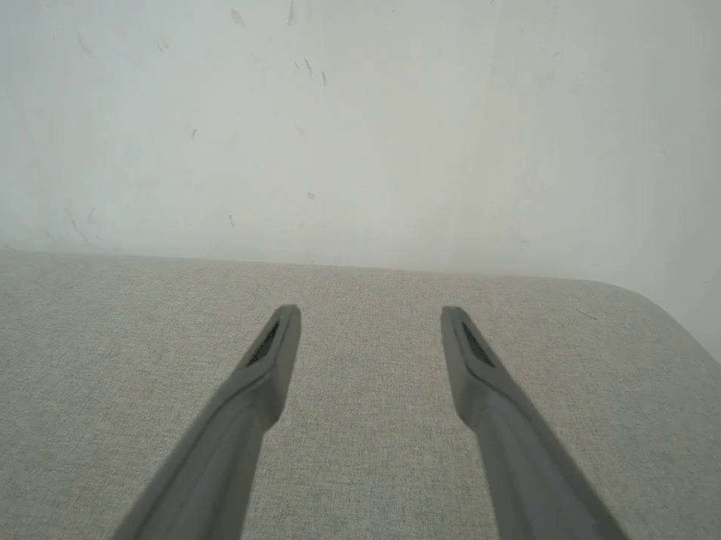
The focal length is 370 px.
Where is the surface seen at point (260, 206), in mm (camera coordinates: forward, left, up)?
(556, 149, 94)

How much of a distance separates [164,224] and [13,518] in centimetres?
46.3

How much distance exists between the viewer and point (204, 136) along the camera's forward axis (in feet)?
1.655

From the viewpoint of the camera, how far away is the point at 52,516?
0.636 ft

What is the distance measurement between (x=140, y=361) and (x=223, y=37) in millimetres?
377

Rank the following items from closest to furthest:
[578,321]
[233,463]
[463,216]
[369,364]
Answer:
[233,463] < [369,364] < [578,321] < [463,216]

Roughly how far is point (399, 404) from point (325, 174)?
1.158 ft

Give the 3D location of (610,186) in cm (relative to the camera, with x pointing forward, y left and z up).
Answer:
(48.9, -34.0, 11.4)

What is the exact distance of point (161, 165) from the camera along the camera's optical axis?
533 mm

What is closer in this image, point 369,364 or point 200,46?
point 369,364

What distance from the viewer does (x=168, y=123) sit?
0.498 meters

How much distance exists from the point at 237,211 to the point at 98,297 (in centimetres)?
23.9

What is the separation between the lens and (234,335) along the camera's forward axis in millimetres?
319

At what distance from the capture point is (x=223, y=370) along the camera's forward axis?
28.3cm

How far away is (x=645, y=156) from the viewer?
0.463 meters

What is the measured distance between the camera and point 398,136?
48.1 cm

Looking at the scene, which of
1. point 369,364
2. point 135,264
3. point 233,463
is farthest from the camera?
point 135,264

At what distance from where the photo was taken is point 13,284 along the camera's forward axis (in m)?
0.390

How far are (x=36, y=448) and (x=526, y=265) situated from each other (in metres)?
0.584

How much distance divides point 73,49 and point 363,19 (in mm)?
365

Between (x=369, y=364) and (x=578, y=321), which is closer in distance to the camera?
(x=369, y=364)

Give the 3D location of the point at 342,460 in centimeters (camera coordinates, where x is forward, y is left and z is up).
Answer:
(22.7, 1.1, -11.7)

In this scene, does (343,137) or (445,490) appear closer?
(445,490)
